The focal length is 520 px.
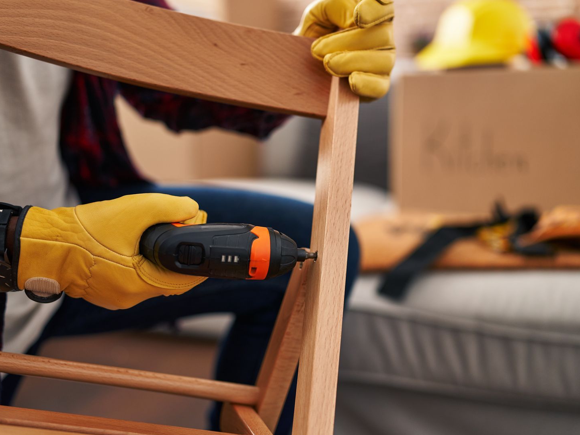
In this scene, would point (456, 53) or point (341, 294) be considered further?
point (456, 53)

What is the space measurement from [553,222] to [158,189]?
67 cm

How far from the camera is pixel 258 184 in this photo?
5.41 ft

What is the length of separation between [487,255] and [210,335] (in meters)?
0.62

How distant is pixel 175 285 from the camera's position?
39 centimetres

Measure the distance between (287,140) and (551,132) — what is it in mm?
907

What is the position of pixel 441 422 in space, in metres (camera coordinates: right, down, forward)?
(0.24, 0.32, 0.82)

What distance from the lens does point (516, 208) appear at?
124 cm

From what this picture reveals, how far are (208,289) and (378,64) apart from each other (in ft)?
1.03

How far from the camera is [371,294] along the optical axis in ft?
2.86

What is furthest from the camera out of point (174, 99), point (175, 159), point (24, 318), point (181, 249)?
point (175, 159)

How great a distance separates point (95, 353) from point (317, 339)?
1.07 meters

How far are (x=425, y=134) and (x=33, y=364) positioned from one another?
3.41 ft

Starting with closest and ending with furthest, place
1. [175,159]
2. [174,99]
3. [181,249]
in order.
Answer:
1. [181,249]
2. [174,99]
3. [175,159]

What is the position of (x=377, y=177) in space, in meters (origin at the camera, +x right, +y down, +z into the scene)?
(0.29, -0.13, 1.76)

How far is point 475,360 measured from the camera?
80 centimetres

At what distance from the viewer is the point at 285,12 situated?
241 centimetres

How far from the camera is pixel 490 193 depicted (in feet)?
4.08

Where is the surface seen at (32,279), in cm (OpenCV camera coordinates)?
(-18, 4, 37)

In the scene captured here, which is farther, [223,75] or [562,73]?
[562,73]

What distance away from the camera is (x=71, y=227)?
14.8 inches

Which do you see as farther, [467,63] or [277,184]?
[277,184]

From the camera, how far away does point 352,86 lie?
1.41 feet
